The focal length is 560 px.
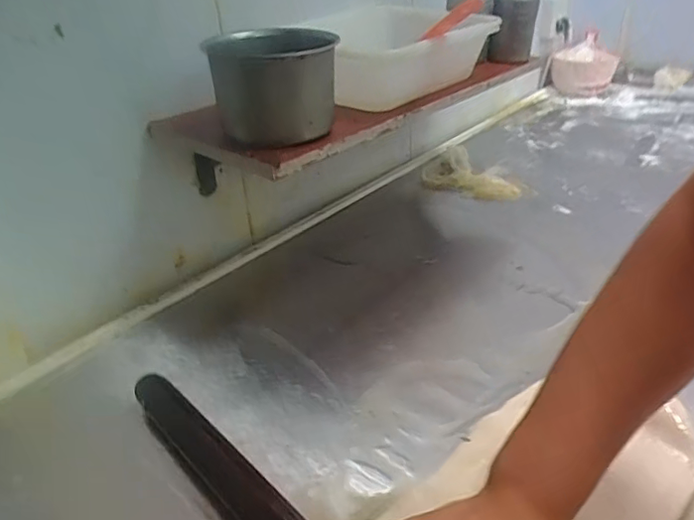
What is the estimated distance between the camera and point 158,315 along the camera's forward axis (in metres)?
0.651

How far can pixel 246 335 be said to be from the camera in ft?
2.034

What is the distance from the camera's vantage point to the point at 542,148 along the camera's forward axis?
1.102 m

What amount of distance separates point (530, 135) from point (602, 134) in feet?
0.472

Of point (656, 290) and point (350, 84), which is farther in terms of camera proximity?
point (350, 84)

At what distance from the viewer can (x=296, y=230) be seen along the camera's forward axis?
0.841m

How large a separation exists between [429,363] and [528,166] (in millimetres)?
588

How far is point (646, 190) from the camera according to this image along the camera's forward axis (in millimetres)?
873

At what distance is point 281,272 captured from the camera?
721mm

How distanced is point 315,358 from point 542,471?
0.285 meters

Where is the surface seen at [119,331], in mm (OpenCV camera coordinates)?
(-259, 82, 635)

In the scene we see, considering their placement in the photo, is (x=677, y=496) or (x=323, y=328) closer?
(x=677, y=496)

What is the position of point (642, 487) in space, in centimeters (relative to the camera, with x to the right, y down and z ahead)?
(22.7, 17.5, 42.6)

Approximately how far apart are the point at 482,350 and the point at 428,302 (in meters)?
0.100

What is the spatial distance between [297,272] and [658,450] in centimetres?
43.9

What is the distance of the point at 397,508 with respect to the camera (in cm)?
41.7

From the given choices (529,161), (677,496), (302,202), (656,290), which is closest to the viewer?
(656,290)

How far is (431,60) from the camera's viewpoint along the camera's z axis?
25.83 inches

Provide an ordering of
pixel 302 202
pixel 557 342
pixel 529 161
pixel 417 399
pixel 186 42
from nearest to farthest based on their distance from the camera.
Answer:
pixel 417 399
pixel 557 342
pixel 186 42
pixel 302 202
pixel 529 161

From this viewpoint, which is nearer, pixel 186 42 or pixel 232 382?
pixel 232 382

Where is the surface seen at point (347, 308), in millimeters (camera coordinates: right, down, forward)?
(0, 56, 649)

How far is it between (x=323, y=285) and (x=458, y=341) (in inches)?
7.54

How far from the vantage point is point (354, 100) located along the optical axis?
62.4cm
